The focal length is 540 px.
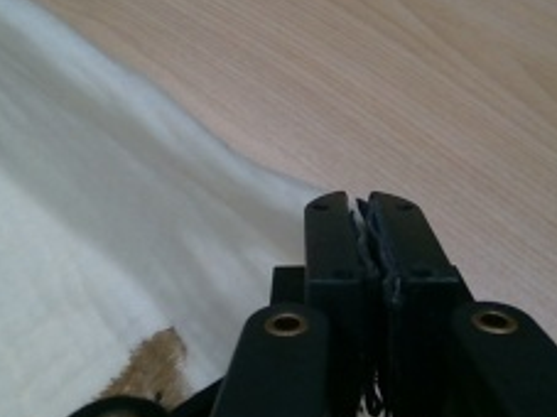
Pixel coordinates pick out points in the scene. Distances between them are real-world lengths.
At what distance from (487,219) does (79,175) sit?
0.138m

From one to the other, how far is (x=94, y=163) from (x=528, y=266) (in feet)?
0.486

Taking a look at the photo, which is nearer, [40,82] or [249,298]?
[249,298]

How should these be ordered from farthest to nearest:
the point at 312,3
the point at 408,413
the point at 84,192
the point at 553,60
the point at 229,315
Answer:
1. the point at 312,3
2. the point at 553,60
3. the point at 84,192
4. the point at 229,315
5. the point at 408,413

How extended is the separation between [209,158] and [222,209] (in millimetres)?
22

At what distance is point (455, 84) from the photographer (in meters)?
0.202

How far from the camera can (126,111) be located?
20.2cm

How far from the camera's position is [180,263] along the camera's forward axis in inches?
6.57

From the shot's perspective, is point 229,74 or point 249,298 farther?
point 229,74

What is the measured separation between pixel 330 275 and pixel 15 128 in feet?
0.544

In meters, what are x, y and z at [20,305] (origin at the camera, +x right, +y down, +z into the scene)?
(-0.076, 0.029, 0.163)

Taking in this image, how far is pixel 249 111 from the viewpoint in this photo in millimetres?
199

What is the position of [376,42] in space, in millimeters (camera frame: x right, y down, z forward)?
(41, -68, 216)

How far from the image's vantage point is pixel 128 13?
0.233 m

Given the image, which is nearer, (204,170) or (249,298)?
(249,298)

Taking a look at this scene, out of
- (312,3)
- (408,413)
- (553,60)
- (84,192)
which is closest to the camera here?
(408,413)

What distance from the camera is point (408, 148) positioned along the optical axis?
0.186 m

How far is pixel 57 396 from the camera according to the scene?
0.485 ft

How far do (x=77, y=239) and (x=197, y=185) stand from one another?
0.136ft

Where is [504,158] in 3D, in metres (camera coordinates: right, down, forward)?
(0.080, -0.018, 0.182)

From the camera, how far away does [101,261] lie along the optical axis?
0.555 ft

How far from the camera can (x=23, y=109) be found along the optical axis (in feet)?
0.673
